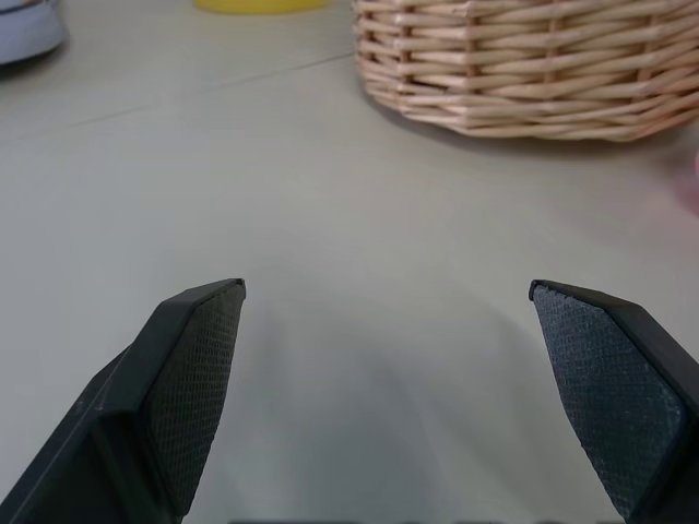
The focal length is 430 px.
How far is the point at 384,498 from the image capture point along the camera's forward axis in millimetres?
103

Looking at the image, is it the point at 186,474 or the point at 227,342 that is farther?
the point at 227,342

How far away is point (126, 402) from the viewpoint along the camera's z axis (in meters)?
0.058

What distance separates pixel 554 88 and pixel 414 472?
15.5cm

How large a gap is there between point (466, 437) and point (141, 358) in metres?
0.083

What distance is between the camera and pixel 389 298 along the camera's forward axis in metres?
0.146

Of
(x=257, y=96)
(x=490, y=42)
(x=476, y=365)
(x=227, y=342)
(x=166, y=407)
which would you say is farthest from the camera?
(x=257, y=96)

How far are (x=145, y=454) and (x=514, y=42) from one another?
18.3 centimetres

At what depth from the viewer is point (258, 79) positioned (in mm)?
285

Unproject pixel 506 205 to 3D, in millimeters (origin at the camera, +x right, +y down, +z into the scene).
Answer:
(66, -25, 182)

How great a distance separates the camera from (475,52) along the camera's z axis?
0.175m

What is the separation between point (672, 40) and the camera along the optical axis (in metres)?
0.159

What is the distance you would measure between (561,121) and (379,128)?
0.090 meters

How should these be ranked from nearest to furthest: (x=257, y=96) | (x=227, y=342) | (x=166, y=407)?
(x=166, y=407), (x=227, y=342), (x=257, y=96)

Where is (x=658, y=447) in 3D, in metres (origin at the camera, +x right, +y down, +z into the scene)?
(0.044, 0.026, 0.061)

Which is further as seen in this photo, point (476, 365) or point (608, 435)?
point (476, 365)

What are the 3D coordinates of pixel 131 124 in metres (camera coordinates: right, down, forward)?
(-0.128, -0.082, 0.251)

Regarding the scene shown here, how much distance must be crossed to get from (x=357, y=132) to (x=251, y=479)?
179 mm

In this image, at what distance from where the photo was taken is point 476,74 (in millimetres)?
182

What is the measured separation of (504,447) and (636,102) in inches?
5.89

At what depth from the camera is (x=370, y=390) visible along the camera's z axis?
4.80 inches

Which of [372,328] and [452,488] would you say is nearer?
[452,488]

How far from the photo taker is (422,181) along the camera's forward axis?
19.7cm
